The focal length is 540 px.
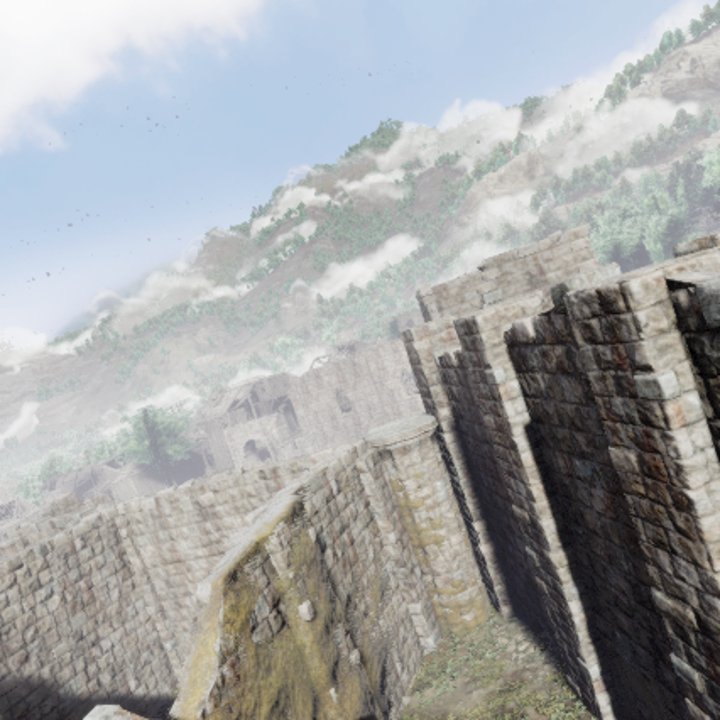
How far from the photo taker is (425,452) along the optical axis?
1500 cm

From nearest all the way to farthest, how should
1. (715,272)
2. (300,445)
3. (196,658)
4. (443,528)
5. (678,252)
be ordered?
(715,272) → (678,252) → (196,658) → (443,528) → (300,445)

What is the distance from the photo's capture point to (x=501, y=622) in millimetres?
14643

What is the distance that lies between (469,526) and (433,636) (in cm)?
322

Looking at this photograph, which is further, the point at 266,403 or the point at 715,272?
the point at 266,403

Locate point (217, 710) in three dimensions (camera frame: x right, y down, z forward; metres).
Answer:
(-2.16, 5.31, 7.71)

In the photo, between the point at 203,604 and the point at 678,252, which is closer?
the point at 678,252

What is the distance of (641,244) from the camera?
194 feet

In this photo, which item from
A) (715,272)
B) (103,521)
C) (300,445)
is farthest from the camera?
(300,445)

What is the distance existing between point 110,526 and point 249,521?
10107 millimetres

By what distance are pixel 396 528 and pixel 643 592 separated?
25.1 feet

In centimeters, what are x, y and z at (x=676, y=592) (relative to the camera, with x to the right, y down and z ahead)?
(390, 289, 644)

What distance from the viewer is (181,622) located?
1829 cm

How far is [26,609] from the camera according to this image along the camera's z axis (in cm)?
1485

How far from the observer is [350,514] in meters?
13.3

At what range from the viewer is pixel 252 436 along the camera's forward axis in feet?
212

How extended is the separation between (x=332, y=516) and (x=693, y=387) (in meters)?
8.65

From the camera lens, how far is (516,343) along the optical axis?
9.55 meters

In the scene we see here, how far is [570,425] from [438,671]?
29.2 ft

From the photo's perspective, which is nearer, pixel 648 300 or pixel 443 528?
pixel 648 300

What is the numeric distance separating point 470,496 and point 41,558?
12.9 m

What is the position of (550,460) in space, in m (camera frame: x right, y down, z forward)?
(3.43, 1.87, 9.67)

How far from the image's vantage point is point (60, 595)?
15.8m
